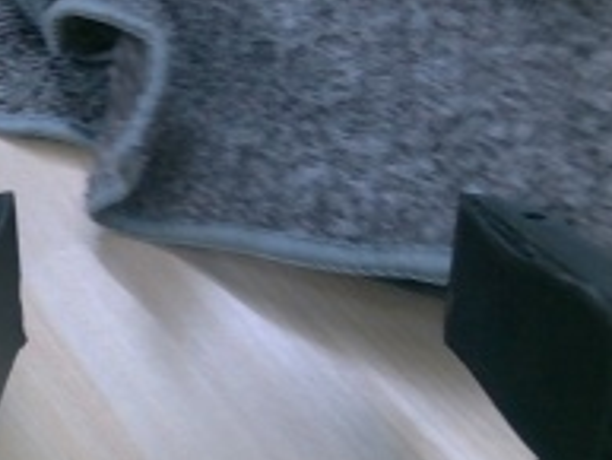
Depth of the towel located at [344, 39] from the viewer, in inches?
6.2 in
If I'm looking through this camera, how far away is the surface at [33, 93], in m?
0.177 m
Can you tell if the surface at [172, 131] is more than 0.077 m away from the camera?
Yes
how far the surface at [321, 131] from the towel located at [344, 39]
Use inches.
1.0 in
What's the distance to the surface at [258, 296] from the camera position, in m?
0.151 m
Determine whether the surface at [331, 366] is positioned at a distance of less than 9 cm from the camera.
No
